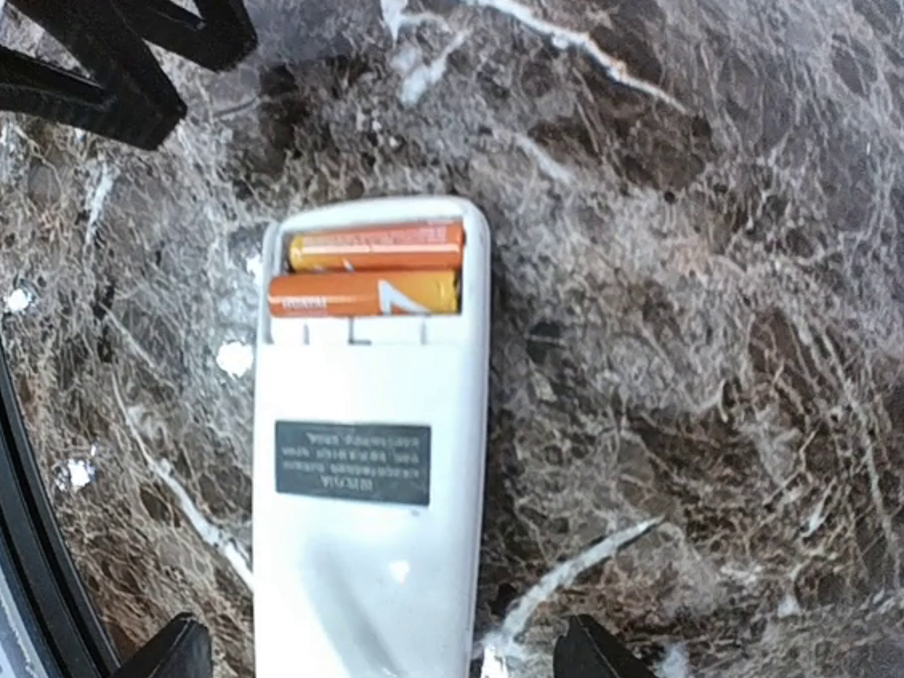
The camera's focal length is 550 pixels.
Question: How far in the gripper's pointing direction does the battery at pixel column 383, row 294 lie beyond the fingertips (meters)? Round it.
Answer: Around 0.05 m.

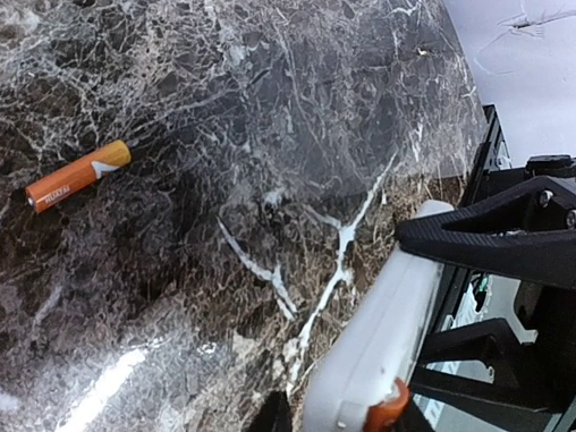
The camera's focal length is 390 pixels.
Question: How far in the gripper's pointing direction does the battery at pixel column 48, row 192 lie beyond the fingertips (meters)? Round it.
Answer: Around 0.04 m.

